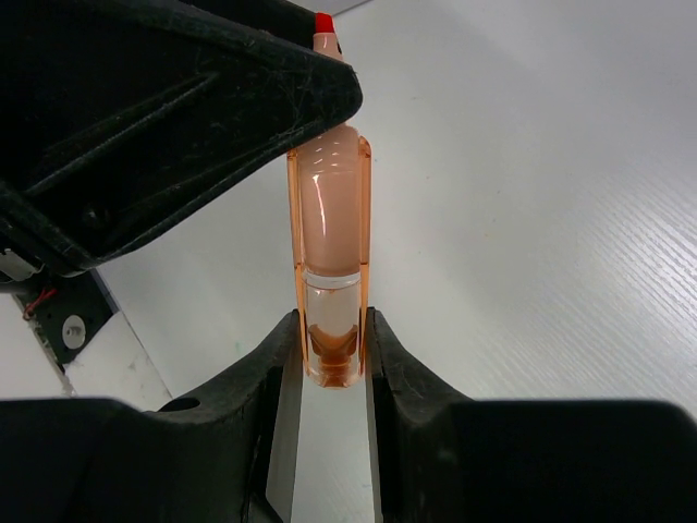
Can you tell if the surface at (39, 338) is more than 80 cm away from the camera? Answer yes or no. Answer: no
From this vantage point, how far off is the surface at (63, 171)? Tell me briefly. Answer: It's roughly 9.9 cm from the lens.
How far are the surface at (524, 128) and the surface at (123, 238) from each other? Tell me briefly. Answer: That's roughly 22.9 cm.
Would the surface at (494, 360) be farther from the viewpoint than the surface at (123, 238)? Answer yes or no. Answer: yes
